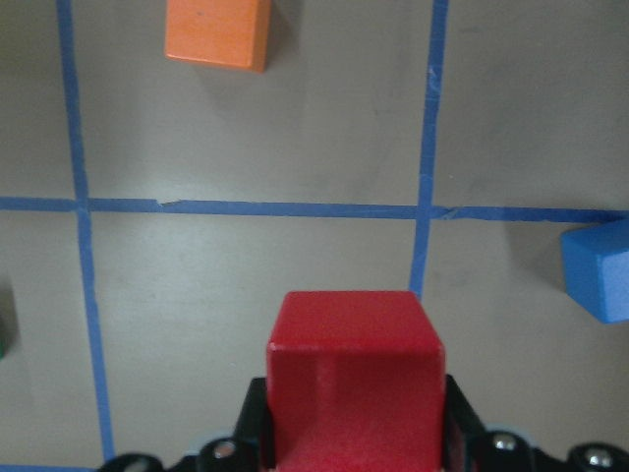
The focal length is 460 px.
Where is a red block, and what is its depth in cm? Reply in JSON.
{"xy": [357, 358], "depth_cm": 13.0}
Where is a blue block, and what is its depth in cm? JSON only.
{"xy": [595, 251], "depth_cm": 28.5}
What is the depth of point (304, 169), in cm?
32.0
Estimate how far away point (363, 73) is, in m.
0.302
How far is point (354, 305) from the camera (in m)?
0.157
